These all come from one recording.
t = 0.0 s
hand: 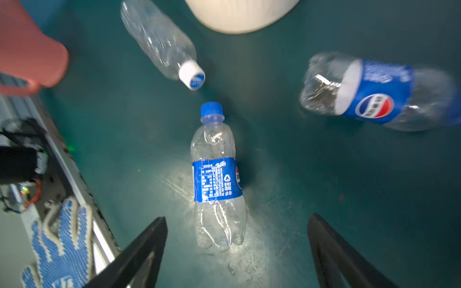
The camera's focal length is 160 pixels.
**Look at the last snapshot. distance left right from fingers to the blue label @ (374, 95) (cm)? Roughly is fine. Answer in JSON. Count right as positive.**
{"right_cm": 13}

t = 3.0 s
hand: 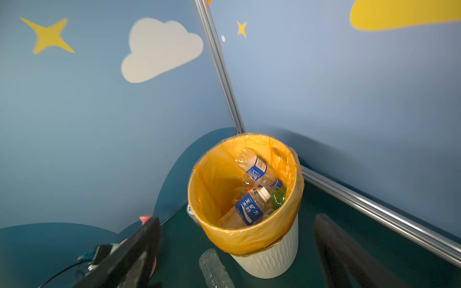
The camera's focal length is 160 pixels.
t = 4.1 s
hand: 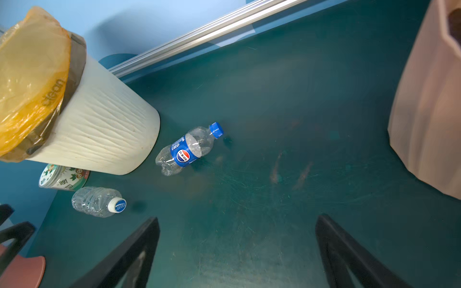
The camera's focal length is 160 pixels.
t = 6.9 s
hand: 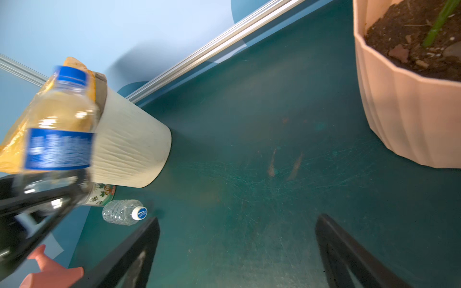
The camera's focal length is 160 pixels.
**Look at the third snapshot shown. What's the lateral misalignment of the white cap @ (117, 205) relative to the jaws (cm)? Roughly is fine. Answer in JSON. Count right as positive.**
{"right_cm": -27}

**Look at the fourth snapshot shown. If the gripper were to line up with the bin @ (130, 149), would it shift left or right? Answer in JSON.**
{"value": "left"}

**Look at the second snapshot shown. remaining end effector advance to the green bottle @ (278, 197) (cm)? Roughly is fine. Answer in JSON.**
{"value_cm": 22}

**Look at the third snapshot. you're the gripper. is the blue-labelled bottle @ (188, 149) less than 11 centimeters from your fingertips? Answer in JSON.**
{"value": false}

